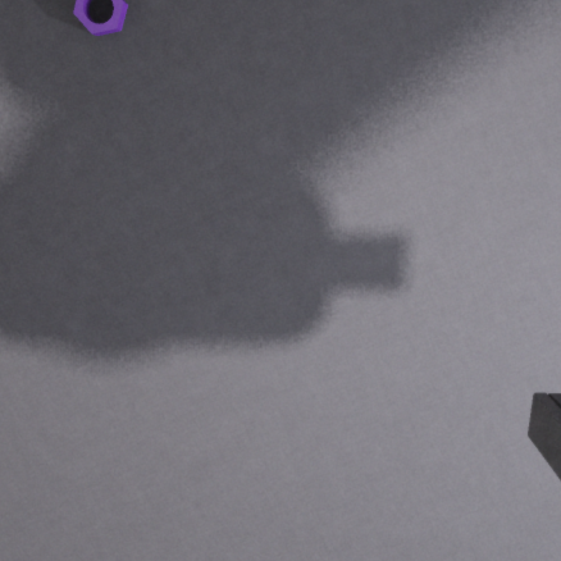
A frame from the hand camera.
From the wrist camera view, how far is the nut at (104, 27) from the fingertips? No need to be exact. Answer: Approximately 13cm
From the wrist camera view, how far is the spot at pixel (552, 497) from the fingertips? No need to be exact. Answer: Approximately 17cm
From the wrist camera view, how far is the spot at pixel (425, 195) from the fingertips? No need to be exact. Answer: Approximately 12cm
